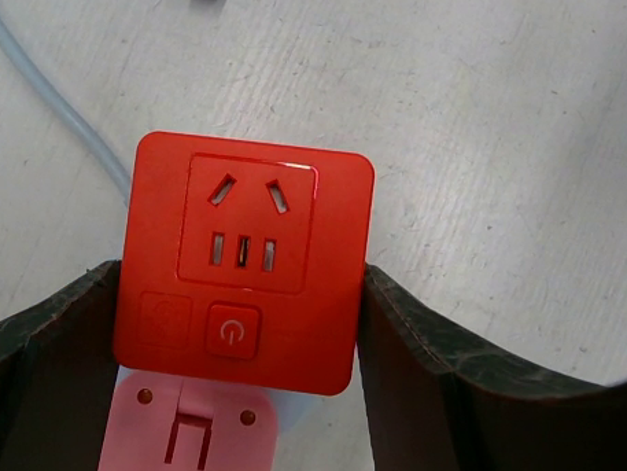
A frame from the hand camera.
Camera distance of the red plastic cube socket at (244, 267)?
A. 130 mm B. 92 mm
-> A
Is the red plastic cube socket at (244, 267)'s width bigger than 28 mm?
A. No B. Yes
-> B
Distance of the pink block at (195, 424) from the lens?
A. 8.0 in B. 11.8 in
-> A
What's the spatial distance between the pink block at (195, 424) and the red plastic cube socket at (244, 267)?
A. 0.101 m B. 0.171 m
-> A
